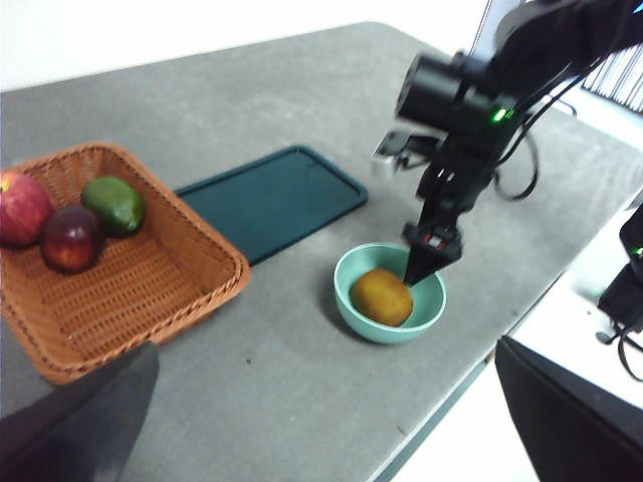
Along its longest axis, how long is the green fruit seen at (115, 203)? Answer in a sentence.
It comes to about 74 mm.

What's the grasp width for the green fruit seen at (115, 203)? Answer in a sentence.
That'd be about 49 mm.

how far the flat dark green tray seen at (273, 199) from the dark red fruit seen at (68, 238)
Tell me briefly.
About 262 mm apart.

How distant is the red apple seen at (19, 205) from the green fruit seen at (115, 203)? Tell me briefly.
Looks like 86 mm.

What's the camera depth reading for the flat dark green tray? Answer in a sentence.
It's roughly 633 mm from the lens.

